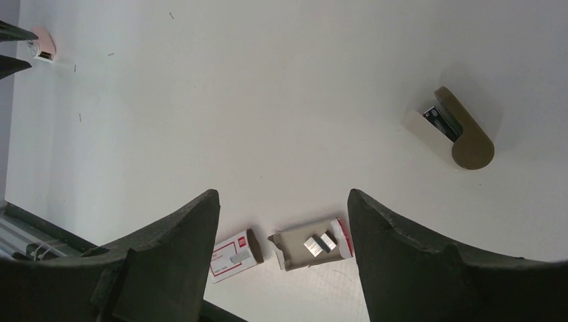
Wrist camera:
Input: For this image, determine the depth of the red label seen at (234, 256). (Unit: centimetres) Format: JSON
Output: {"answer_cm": 30.7}
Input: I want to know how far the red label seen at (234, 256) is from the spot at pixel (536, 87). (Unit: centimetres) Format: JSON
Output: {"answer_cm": 29.9}
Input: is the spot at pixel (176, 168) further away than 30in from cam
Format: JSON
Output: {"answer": false}
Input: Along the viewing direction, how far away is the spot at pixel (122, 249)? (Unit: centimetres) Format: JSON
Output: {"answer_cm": 7.3}
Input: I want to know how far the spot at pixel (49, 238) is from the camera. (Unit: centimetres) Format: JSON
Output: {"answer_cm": 52.3}
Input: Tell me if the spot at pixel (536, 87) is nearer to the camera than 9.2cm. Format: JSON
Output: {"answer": false}
